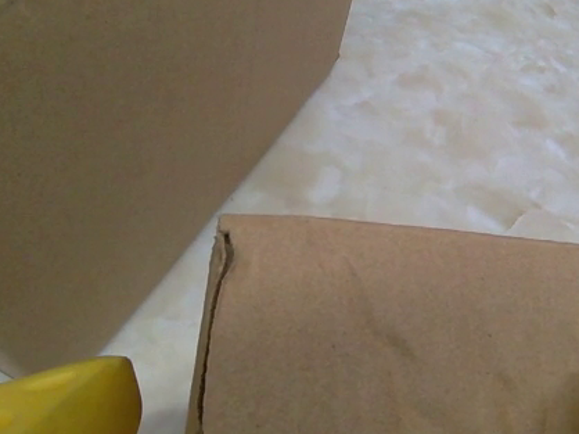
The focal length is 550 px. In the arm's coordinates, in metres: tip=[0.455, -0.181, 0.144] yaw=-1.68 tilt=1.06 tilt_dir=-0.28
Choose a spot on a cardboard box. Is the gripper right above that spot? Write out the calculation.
Cardboard box: pixel (391, 370)
Where the gripper would land: (372, 388)
Error right in the image ≈ 0.002 m
Error up in the image ≈ 0.002 m
Image right, in the arm's axes = (cos(yaw), sin(yaw)) = (cos(-1.68), sin(-1.68)) = (-0.109, -0.994)
Image up, in the arm's axes = (-sin(yaw), cos(yaw)) = (0.994, -0.109)
Move = error right × image right + error up × image up = 0.002 × (-0.109, -0.994) + 0.002 × (0.994, -0.109) = (0.002, -0.002) m
Target = tip + move = (0.455, -0.181) + (0.002, -0.002) = (0.457, -0.183) m
Distance to move = √(0.002² + (-0.002)²) = 0.003 m
Lined up (within 0.02 m)? 0.003 < 0.02, so yes
